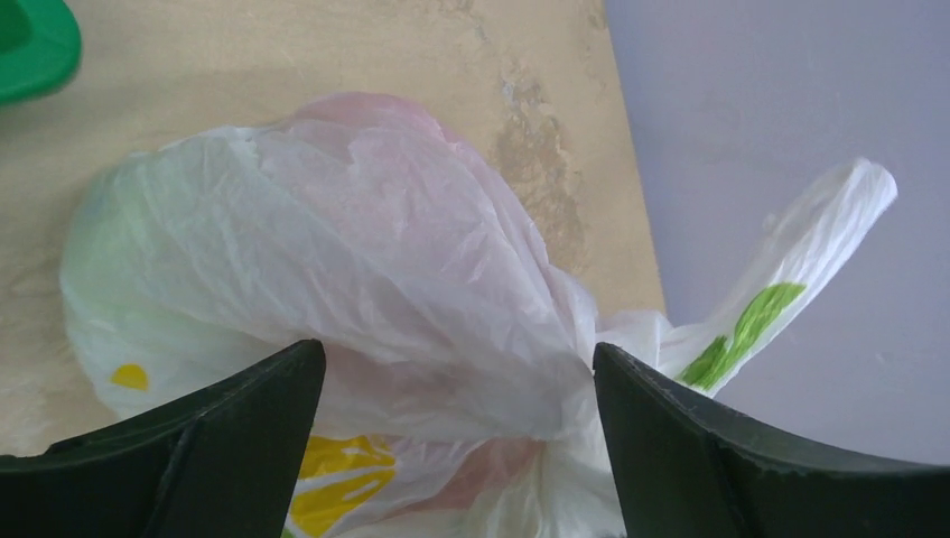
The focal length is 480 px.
1. If only the right half of the picture were kept, would the part of the green tray at (40, 44) be cropped out?
yes
2. If a hand at the photo's centre retreats from the green tray at (40, 44), does it go left or right?
right
3. I want a half-size crop that includes the part of the bag at (327, 226). Which half do I discard, left or right?
right
